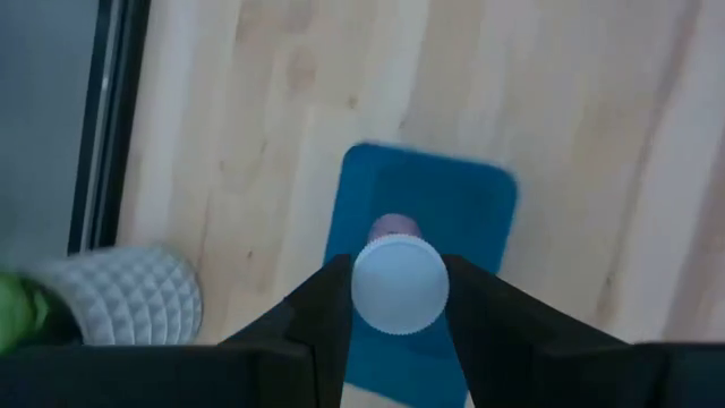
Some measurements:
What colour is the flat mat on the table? Blue
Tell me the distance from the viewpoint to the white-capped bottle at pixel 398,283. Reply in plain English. The distance between the camera and the white-capped bottle at pixel 398,283 comes out to 3.9 in.
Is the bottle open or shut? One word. Shut
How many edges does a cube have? A cube has 12 edges.
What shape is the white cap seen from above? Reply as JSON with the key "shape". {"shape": "circle"}
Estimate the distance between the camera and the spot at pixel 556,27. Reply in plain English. The distance between the lens and the spot at pixel 556,27 is 11.4 in.
